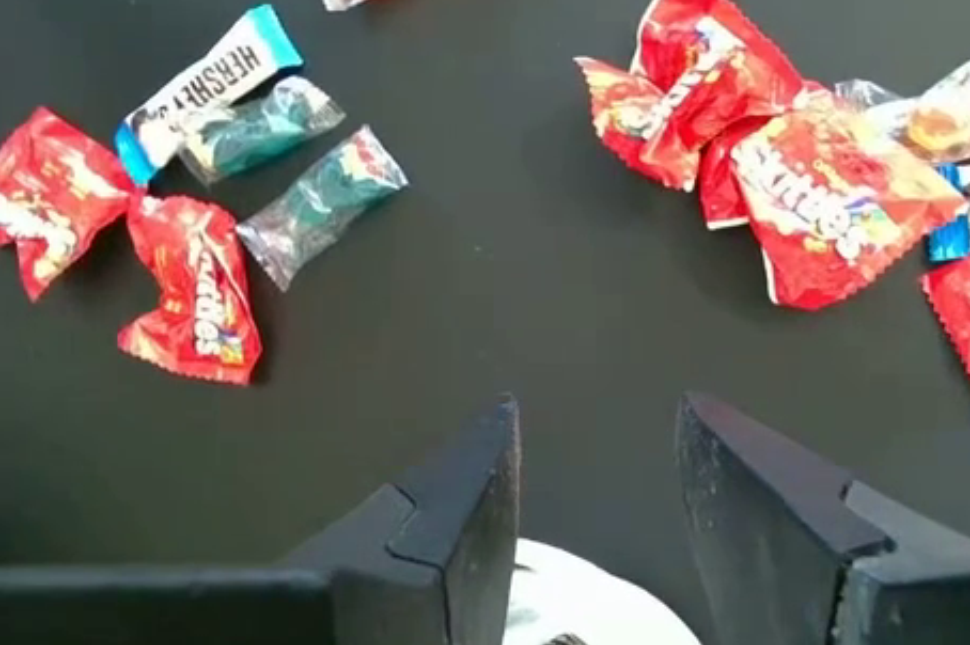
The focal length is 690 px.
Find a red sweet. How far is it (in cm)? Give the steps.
Position in the image: (193, 336)
Edge pixels: (186, 374), (201, 204)
Apparent size = √((201 - 186)² + (374 - 204)²) = 171 px
Real size ≈ 7.4 cm
Depth = focal length · real size / apparent size = 690 · 7.4 / 171 = 29.9 cm
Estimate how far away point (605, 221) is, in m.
0.273
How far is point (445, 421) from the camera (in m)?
0.280
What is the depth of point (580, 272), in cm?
27.4
